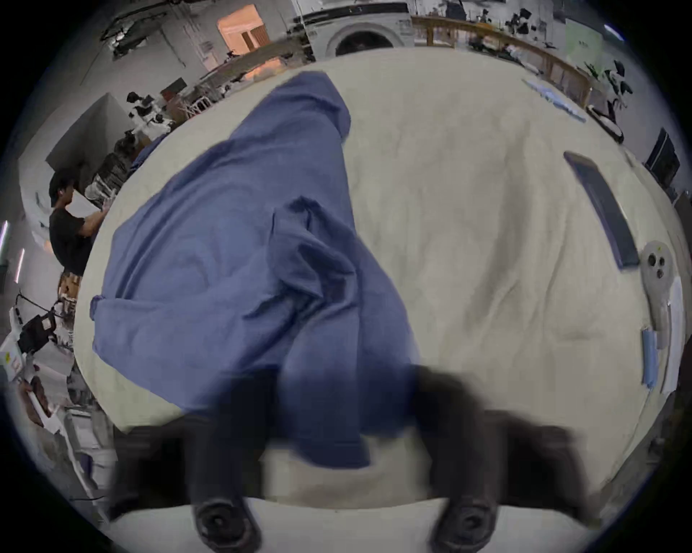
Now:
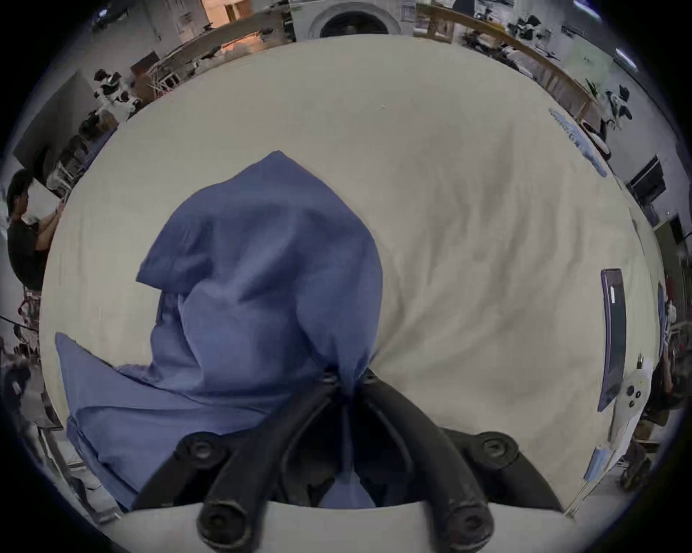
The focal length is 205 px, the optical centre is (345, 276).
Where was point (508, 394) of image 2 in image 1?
[483, 206]
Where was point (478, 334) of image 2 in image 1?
[438, 167]
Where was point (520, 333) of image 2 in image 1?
[479, 171]
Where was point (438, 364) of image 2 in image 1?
[410, 180]
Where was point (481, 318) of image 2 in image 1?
[439, 160]
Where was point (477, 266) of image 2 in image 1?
[432, 140]
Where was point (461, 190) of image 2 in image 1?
[422, 114]
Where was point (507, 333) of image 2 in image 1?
[465, 169]
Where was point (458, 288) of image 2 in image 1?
[419, 148]
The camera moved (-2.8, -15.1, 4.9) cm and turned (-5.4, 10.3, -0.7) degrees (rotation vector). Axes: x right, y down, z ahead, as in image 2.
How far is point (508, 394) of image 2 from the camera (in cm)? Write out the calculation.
Match in image 1: (483, 206)
Lens distortion: too large to triangulate
Depth: about 9.8 cm
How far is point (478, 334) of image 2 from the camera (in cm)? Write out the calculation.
Match in image 1: (438, 167)
Lens distortion: too large to triangulate
Depth: about 11.1 cm
